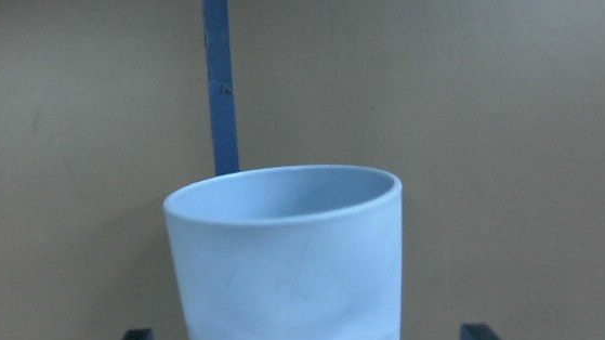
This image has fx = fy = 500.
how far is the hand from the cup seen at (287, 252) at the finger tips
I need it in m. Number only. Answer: 0.029
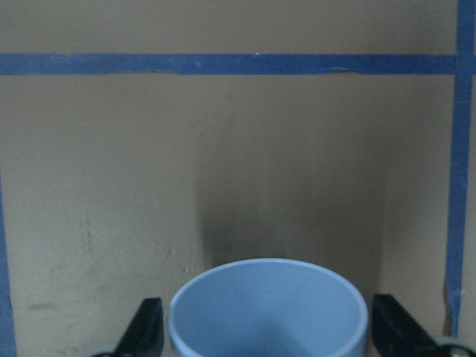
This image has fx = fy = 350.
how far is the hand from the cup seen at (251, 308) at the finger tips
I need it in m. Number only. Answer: 0.009
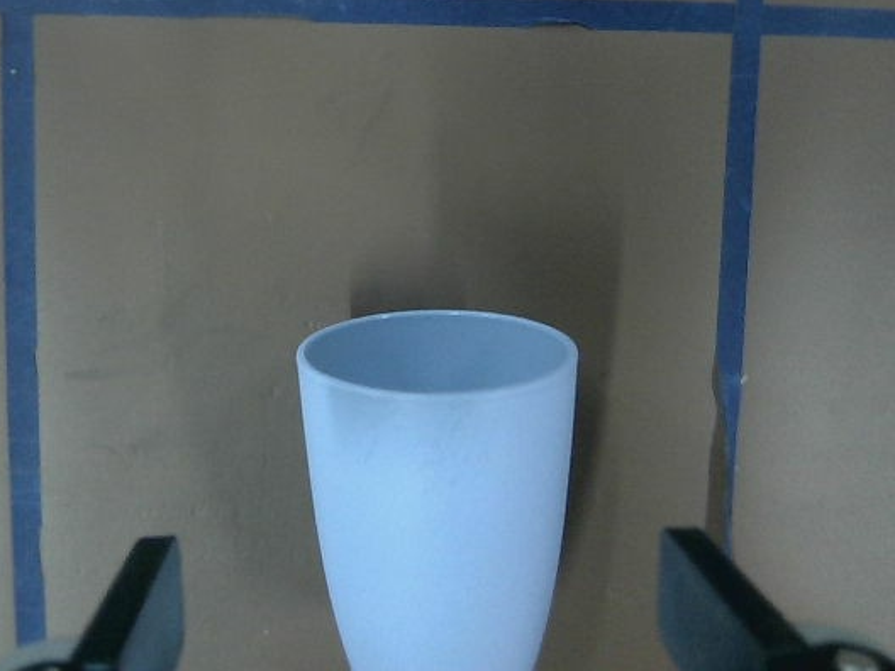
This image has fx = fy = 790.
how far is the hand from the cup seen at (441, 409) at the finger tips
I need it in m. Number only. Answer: 0.040
